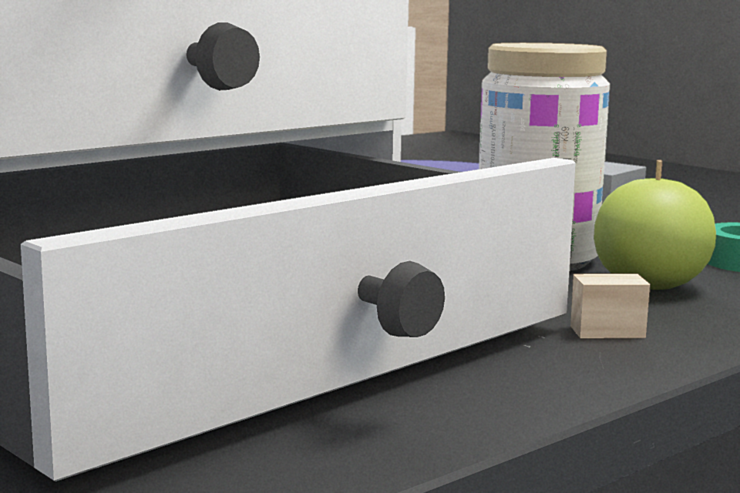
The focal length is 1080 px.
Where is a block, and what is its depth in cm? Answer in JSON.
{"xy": [610, 306], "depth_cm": 48.5}
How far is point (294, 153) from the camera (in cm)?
60.2
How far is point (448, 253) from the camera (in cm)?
42.9
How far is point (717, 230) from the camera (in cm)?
62.7
